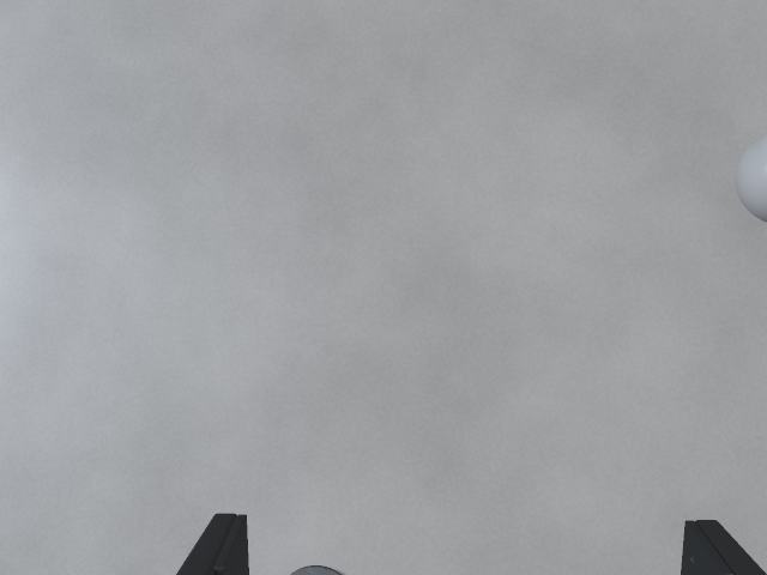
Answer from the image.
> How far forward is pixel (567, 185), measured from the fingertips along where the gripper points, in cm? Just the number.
7.8
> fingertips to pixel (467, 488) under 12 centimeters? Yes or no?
Yes
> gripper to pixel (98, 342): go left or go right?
left
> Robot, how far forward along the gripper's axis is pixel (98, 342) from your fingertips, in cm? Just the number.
7.2
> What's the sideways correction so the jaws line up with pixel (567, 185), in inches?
right 1.2
